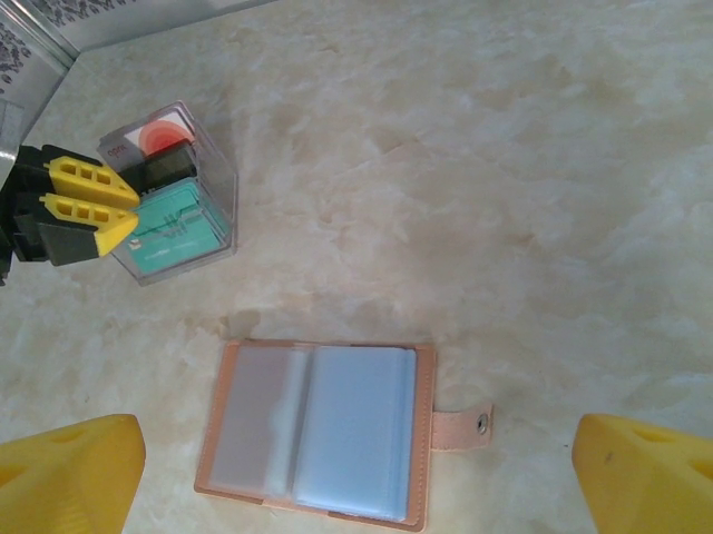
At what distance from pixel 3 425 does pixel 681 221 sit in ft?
1.826

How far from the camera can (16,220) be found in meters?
0.282

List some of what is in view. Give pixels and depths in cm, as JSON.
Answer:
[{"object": "card holder", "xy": [318, 428], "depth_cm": 27.4}]

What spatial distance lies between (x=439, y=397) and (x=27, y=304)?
1.482ft

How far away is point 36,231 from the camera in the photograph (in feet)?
0.962

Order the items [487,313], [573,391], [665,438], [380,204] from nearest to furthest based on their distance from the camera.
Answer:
[665,438] → [573,391] → [487,313] → [380,204]

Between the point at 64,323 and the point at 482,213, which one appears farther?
the point at 64,323

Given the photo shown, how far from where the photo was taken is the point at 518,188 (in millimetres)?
305

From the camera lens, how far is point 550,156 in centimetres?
30.8

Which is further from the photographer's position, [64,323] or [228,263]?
[64,323]

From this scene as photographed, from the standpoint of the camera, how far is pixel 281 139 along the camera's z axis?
1.397 ft

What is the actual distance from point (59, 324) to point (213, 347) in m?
0.200

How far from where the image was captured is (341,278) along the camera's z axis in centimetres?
32.8

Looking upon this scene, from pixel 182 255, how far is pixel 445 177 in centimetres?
23.6

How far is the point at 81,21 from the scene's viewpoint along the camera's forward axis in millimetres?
692

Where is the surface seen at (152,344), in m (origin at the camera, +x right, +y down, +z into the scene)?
(-0.174, 0.062, 0.370)

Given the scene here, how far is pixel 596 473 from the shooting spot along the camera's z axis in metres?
0.086

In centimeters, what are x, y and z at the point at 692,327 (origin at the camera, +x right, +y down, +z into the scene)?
(17.8, 3.0, 23.0)
